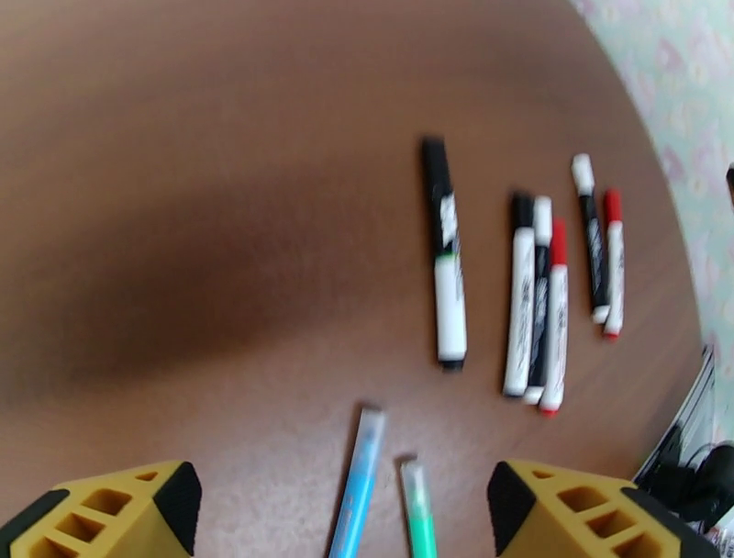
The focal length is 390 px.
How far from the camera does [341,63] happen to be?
231mm

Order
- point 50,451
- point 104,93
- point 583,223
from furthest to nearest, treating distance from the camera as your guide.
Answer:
point 583,223
point 104,93
point 50,451

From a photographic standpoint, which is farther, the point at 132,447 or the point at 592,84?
the point at 592,84

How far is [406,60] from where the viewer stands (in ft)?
0.818

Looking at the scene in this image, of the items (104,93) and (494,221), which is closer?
(104,93)

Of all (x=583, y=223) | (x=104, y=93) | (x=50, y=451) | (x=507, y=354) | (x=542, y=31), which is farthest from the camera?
(x=542, y=31)

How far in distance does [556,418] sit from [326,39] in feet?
1.081

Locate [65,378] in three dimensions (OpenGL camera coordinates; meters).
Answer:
(-0.150, -0.046, -0.157)

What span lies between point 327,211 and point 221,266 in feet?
0.216

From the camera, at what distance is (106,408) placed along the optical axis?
0.163 meters

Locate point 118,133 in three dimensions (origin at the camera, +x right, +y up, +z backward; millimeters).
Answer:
(-134, 92, -180)

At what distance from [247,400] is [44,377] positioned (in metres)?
0.118

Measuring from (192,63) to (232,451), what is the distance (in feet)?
0.761

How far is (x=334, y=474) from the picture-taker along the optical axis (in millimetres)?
197

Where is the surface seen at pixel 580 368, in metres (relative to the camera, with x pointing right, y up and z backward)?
(0.189, -0.062, -0.268)

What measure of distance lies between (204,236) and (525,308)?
0.201 meters

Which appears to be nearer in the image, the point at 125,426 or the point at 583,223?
the point at 125,426

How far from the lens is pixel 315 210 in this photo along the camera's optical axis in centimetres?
21.2

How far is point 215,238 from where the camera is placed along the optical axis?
193mm

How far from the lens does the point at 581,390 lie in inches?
10.50

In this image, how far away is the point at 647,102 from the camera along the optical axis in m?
0.419

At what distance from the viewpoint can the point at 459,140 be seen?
25.3 cm

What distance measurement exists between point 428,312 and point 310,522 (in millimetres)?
142
